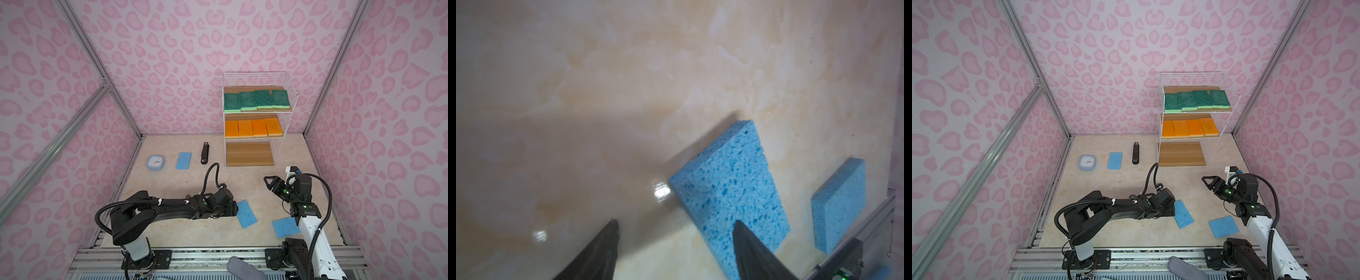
> depth from camera for the front-middle sponge at <727, 184>
Write numbers in words.
Eleven centimetres.
> Tell me the distance between the camera and the spot at <646, 164>. Write numbers in words.
Ten centimetres.
> is the spot at <840, 105> nearer to camera compared to the spot at <591, 120>
No.
> What's the length of the vector from the spot at <646, 164> to the front-middle sponge at <727, 184>? Write numbers in words.
Six centimetres.
> Quick check: how far is the spot at <591, 120> from the spot at <500, 217>? Write numbers in words.
Six centimetres.
> Camera distance of the spot at <536, 158>? Write numbers in words.
Eight centimetres.
> Determine whether the spot at <500, 217> or the spot at <791, 24> is closer to the camera.
The spot at <500, 217>.
> Determine the distance from the spot at <537, 230> to the spot at <840, 105>. Write numbers in words.
Thirty-three centimetres.
